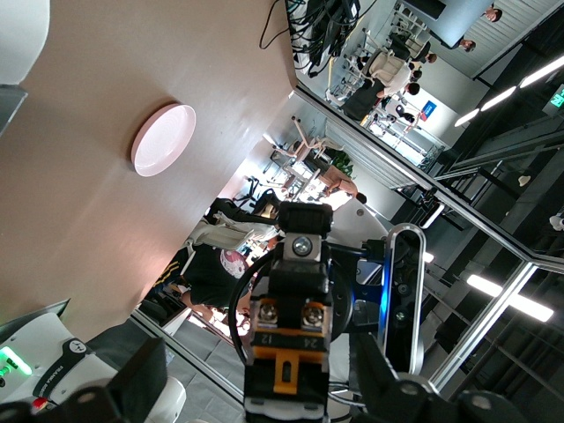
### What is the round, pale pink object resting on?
It is resting on a plain brownish tabletop.

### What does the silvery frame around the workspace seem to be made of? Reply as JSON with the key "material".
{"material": "metal"}

### Distance, the spot at pixel (24, 325) to the spot located at (291, 352)? Reply in plain English.
~86.8cm

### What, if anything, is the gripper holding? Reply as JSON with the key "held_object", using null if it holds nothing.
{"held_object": null}

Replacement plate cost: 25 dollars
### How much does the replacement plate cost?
The replacement plate costs 25 dollars.

